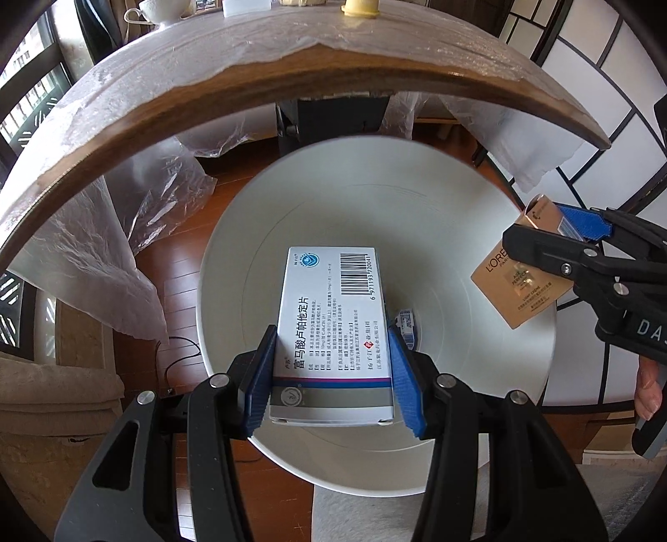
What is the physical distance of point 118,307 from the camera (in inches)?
11.05

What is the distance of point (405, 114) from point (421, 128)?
0.773 meters

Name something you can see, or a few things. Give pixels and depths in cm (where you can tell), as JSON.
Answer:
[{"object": "tan carton", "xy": [519, 284], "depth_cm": 11.0}, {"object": "paper screen wall", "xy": [605, 84]}, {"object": "white round bin", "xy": [480, 234], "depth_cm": 21.1}, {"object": "small packet", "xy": [407, 325]}, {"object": "white medicine box", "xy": [334, 329], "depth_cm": 10.6}]

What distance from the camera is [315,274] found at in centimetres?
12.4

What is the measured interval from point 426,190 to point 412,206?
0.023m

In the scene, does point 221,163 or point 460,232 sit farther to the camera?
point 221,163

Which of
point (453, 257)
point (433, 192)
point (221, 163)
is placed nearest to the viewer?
point (433, 192)

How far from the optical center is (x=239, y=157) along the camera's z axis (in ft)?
3.662

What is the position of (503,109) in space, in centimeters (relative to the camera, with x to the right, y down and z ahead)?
(31.8, -30.1, 31.9)

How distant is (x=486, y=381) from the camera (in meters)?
0.200

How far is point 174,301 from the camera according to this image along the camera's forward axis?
0.866 m

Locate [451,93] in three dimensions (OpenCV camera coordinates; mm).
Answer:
(66, -98, 104)

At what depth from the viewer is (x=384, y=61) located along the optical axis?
8.7 cm

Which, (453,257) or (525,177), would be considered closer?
(453,257)

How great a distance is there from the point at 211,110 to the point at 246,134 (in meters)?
0.619

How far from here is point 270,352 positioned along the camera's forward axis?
0.314 ft

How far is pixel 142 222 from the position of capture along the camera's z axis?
1.537 feet

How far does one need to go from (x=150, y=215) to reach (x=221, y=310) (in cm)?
50.3
